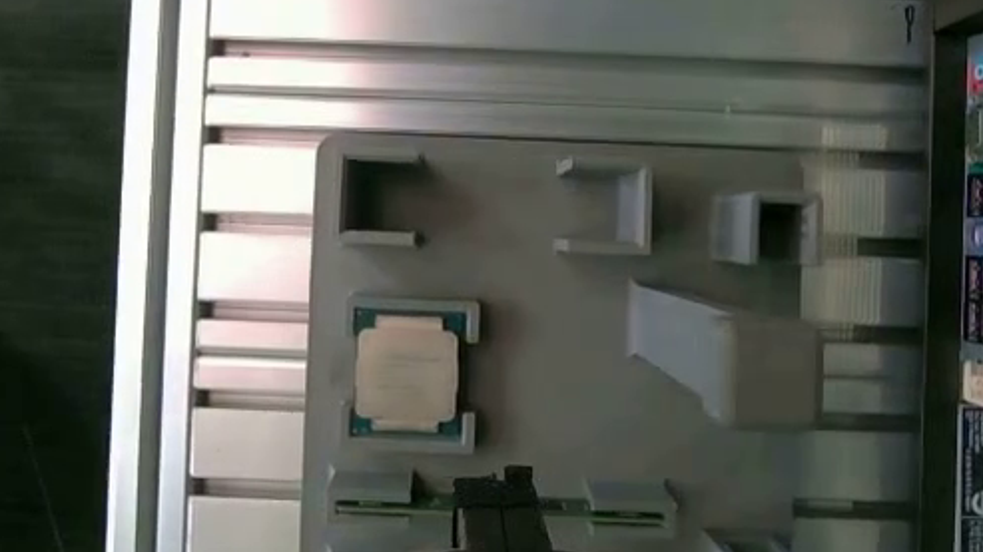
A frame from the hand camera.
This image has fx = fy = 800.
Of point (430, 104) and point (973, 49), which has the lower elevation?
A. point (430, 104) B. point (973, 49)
A

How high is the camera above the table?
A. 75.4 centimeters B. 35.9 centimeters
B

